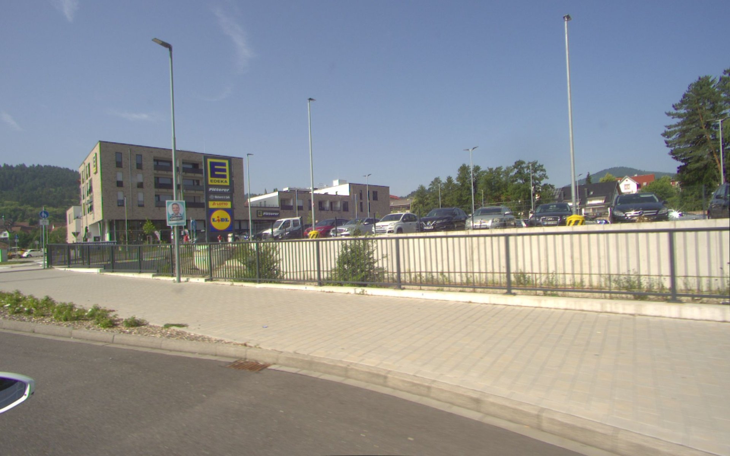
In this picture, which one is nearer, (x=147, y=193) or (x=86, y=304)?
(x=86, y=304)

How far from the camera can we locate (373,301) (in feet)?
26.6

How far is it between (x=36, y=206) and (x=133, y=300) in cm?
1717

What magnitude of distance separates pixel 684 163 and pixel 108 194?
9567 centimetres

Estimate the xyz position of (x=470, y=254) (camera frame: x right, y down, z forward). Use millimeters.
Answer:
(4566, 803, 16260)

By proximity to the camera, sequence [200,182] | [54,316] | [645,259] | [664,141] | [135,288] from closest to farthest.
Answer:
[54,316] → [135,288] → [645,259] → [664,141] → [200,182]

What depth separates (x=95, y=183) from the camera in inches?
2586

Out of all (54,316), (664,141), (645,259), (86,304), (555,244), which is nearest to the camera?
(54,316)

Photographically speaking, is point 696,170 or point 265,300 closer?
point 265,300

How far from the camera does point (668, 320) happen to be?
220 inches

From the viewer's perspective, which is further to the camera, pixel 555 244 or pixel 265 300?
pixel 555 244

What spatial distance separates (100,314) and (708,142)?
257 ft

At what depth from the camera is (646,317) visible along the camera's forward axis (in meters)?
5.75

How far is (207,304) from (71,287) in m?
7.44

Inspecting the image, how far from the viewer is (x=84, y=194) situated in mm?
75386

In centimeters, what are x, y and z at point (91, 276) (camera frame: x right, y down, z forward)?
(-1135, 167, 1543)

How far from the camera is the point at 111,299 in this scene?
959 centimetres

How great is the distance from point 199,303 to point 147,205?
65407mm

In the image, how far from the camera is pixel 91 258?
59.5 feet

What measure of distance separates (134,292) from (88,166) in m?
77.4

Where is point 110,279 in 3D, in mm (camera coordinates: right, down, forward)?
(-9780, 1648, 14343)

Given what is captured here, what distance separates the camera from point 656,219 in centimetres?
1279

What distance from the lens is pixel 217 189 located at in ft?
113
